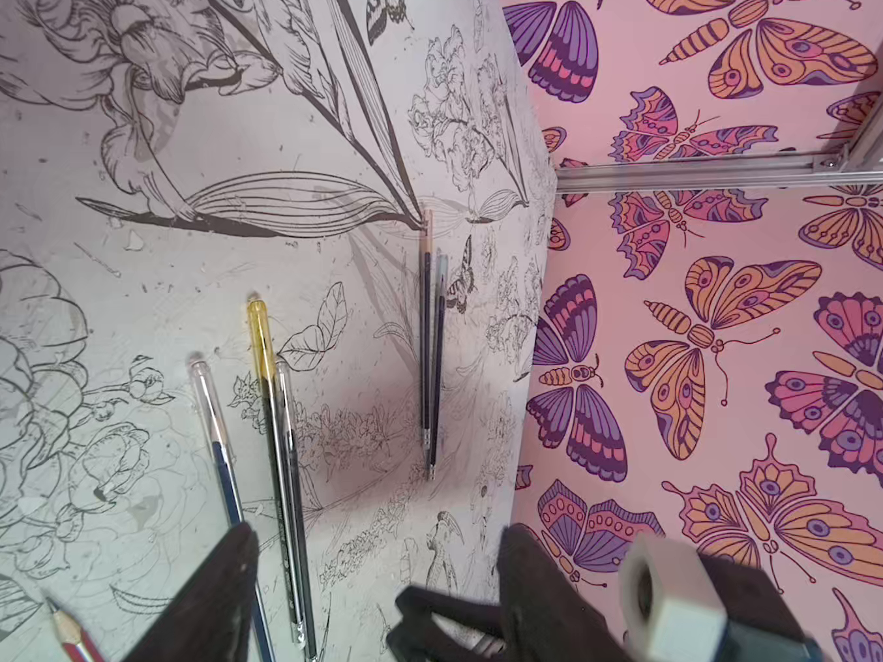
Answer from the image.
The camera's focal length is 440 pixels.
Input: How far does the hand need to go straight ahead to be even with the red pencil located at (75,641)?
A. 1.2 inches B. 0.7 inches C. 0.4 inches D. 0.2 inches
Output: A. 1.2 inches
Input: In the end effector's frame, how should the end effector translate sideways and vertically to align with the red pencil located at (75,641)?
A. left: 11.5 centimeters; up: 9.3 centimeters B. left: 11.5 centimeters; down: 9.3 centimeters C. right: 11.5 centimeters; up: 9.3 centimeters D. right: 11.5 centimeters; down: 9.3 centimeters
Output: B. left: 11.5 centimeters; down: 9.3 centimeters
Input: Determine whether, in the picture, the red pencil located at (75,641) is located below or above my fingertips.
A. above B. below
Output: B. below
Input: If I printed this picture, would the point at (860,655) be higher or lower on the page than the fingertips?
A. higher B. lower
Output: B. lower
